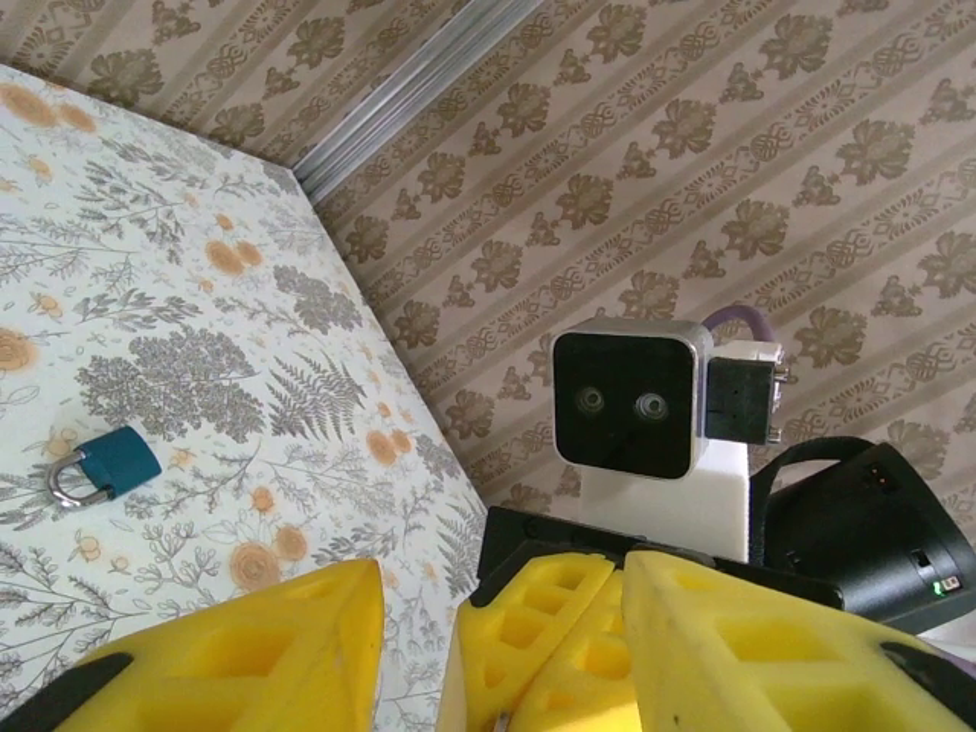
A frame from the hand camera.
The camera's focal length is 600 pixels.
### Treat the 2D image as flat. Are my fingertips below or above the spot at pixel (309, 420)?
In the 2D image, the fingertips are below the spot at pixel (309, 420).

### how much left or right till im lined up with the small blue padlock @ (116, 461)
I'd say 22.6 centimeters left.

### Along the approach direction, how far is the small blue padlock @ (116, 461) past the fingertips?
I'd say 21.9 centimeters.

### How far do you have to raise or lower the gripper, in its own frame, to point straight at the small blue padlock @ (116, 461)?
It's 13.1 centimeters down in the gripper's frame.

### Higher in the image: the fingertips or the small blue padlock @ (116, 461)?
In the image, the small blue padlock @ (116, 461) appears higher than the fingertips.

